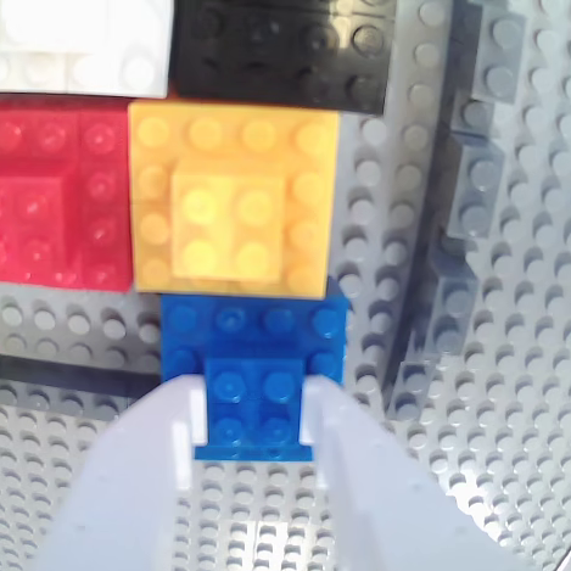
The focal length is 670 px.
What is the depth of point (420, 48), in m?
0.113
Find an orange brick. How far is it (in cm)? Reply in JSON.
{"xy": [233, 201], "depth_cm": 9.7}
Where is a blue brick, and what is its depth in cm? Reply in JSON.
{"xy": [253, 347], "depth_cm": 11.8}
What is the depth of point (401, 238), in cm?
13.1
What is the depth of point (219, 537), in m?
0.175
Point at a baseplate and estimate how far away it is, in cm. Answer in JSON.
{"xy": [494, 403], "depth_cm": 14.7}
